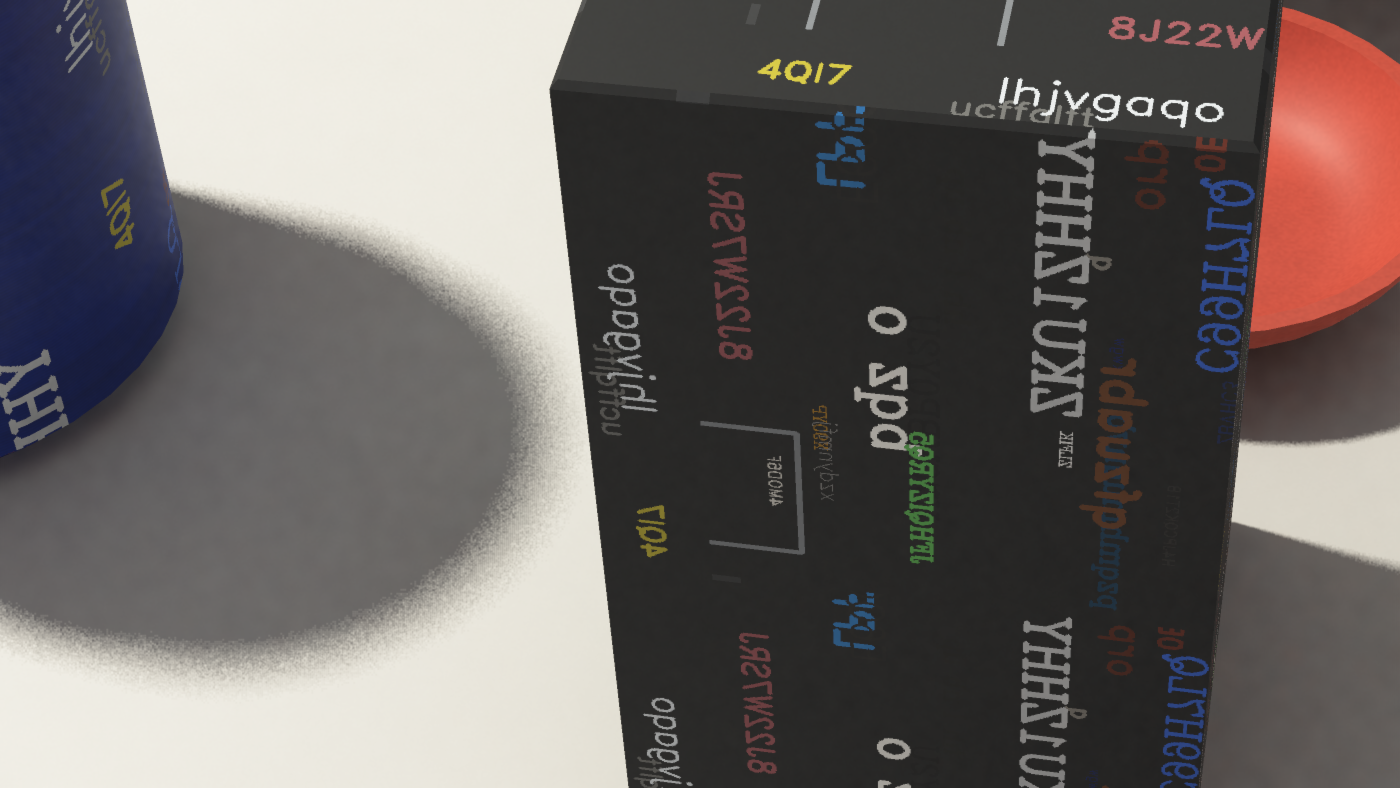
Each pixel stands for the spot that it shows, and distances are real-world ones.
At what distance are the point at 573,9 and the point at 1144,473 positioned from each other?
22.3 cm

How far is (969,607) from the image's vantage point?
14.39 inches

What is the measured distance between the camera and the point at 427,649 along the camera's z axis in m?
0.440

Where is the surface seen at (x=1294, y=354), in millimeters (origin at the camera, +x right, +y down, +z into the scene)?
(90, -6, 472)

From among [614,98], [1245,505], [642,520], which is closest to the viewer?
[614,98]

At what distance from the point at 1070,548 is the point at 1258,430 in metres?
0.114

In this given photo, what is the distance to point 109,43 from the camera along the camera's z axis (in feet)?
1.462

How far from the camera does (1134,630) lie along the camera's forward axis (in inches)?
14.27

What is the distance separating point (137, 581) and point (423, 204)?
8.8 cm

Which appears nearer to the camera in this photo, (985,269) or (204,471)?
(985,269)

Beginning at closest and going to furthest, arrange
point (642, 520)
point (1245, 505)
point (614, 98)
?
1. point (614, 98)
2. point (642, 520)
3. point (1245, 505)

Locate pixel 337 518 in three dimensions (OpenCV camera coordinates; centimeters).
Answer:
(-5.3, 1.8, 45.8)

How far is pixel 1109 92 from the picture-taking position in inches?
12.40

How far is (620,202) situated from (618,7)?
0.068 feet

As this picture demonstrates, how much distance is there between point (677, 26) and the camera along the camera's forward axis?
32.6 centimetres

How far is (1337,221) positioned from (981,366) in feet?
0.543

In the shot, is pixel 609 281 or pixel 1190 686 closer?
pixel 609 281

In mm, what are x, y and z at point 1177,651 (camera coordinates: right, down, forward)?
(56, 30, 364)

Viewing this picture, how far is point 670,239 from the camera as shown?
333 millimetres

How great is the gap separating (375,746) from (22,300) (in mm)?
84

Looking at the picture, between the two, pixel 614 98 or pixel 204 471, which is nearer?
pixel 614 98

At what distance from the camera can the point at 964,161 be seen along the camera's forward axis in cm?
31.7

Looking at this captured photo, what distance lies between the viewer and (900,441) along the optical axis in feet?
1.142
